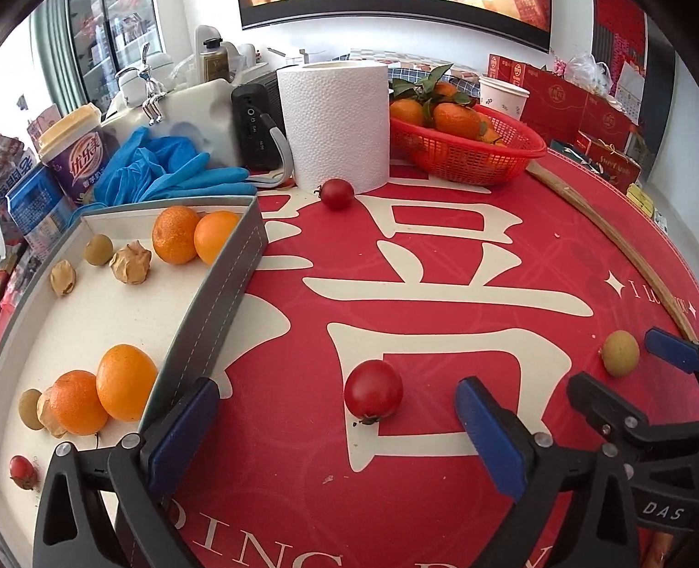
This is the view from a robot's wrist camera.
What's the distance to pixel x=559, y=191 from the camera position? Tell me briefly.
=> The distance from the camera to pixel x=559, y=191 is 21.9 centimetres.
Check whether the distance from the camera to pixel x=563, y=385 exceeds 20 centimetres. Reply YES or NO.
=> NO
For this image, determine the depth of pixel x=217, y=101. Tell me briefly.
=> In camera coordinates, pixel x=217, y=101 has a depth of 18.2 centimetres.
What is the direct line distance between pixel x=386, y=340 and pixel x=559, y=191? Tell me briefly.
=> The real-world distance between pixel x=386, y=340 and pixel x=559, y=191 is approximately 25.2 centimetres.
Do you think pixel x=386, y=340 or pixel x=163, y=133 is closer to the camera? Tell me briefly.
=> Comparing pixel x=386, y=340 with pixel x=163, y=133, the nearer to the camera is pixel x=386, y=340.
